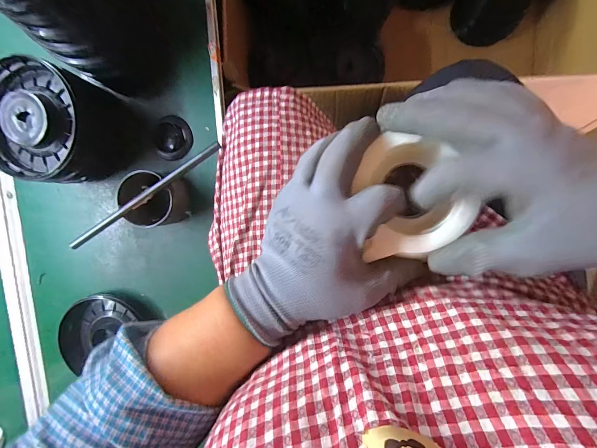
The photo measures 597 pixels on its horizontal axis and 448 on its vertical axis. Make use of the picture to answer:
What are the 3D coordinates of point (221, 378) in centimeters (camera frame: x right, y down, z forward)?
(-5.4, 10.9, 21.7)

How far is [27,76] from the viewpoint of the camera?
0.370 metres

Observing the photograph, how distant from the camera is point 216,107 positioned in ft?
1.422

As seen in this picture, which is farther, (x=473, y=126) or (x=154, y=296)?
(x=154, y=296)

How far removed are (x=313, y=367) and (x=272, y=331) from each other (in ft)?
0.129

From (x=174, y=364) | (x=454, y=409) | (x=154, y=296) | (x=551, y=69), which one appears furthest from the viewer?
(x=551, y=69)

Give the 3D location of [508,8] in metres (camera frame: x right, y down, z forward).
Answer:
(0.449, -0.461, 0.659)

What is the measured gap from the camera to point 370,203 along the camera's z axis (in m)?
0.200

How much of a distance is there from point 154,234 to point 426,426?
1.393 feet

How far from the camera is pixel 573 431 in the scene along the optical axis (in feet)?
0.414

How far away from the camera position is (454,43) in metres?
0.740

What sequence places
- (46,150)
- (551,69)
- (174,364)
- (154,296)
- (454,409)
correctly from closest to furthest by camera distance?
(454,409) < (174,364) < (46,150) < (154,296) < (551,69)

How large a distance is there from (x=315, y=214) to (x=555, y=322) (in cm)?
15.3

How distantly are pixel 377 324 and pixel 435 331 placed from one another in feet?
0.130

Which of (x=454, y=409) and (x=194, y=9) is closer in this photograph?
(x=454, y=409)

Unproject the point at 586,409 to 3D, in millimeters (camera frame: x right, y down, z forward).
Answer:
(122, 79, 130)

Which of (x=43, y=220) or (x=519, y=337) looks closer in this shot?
(x=519, y=337)

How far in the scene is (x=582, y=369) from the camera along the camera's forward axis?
143 mm

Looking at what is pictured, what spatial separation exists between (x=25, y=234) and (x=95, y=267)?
0.117 meters

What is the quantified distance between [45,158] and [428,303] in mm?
459

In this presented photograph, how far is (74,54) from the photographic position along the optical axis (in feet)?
1.236

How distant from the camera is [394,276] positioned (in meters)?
0.220

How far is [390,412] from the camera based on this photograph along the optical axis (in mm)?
155
